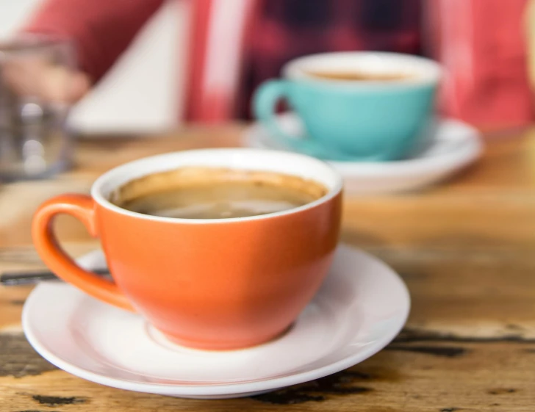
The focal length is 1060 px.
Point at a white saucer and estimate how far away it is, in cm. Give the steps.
Pixel: (220, 375)
Edge pixels: (37, 349), (405, 319)
Span in the image = sqrt((405 - 37)^2 + (349 - 319)^2) = 369 px
True span ≈ 13.9 cm
Depth = focal length * true span / span in the image = 1060 * 13.9 / 369 = 39.9 cm
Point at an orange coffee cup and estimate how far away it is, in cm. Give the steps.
Pixel: (203, 252)
Edge pixels: (36, 247), (331, 254)
Span in the image = sqrt((331 - 36)^2 + (254 - 247)^2) = 295 px
True span ≈ 11.0 cm
Depth = focal length * true span / span in the image = 1060 * 11.0 / 295 = 39.5 cm
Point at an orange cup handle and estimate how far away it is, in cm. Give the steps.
Pixel: (59, 255)
Edge pixels: (46, 202), (121, 308)
Span in the image = sqrt((121 - 46)^2 + (308 - 202)^2) = 130 px
True span ≈ 5.1 cm
Depth = focal length * true span / span in the image = 1060 * 5.1 / 130 = 41.6 cm
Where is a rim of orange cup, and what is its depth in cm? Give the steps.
Pixel: (232, 163)
Edge pixels: (93, 183), (338, 174)
Span in the image = sqrt((338 - 93)^2 + (183 - 174)^2) = 245 px
True span ≈ 10.2 cm
Depth = focal length * true span / span in the image = 1060 * 10.2 / 245 = 44.1 cm
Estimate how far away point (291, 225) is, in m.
0.387
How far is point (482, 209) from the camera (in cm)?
56.9
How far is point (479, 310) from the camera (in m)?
0.443
